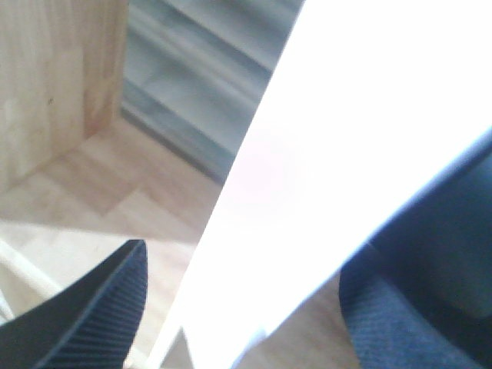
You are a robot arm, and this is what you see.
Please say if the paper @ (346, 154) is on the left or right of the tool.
right
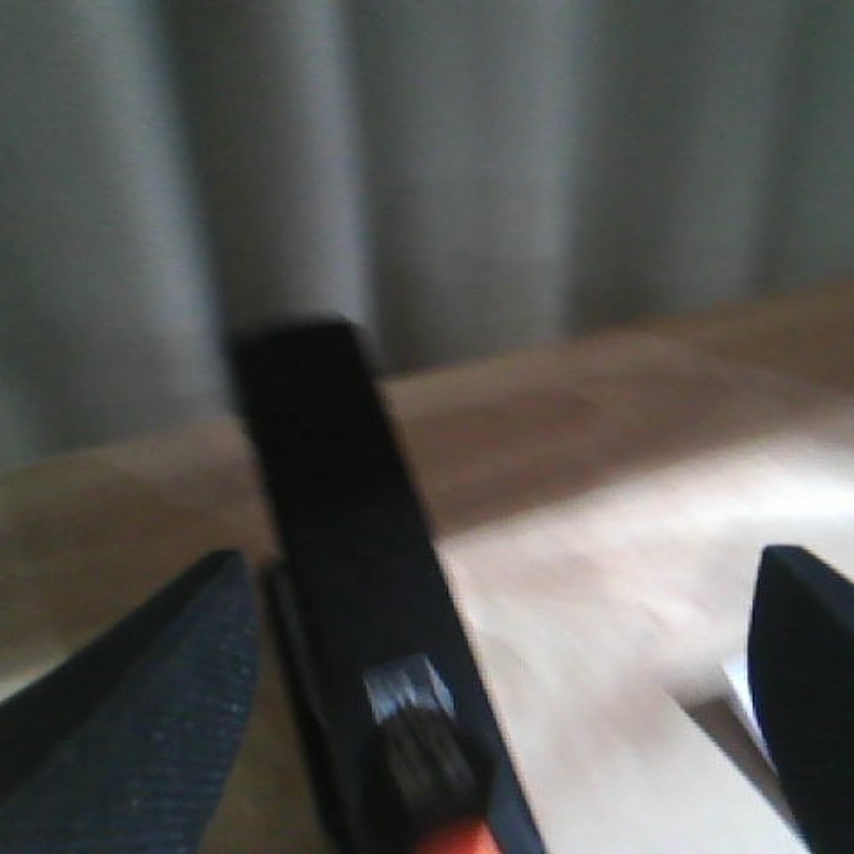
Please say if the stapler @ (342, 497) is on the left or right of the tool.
left
